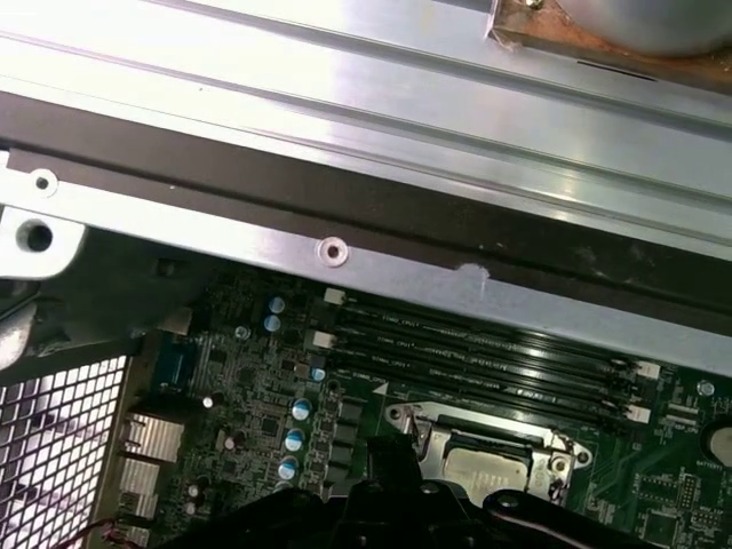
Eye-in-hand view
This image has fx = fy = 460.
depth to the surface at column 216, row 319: 22.2cm.
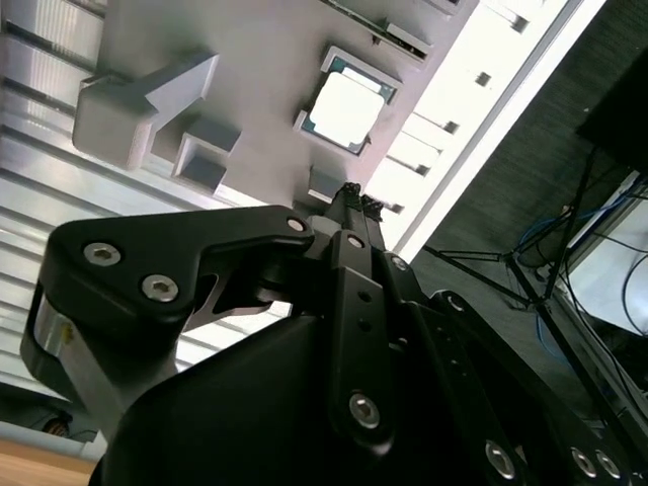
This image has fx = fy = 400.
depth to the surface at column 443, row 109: 30.3cm.
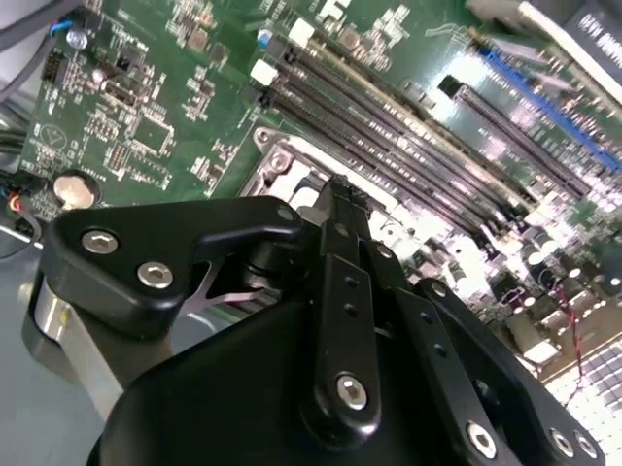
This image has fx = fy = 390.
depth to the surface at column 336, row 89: 16.9cm.
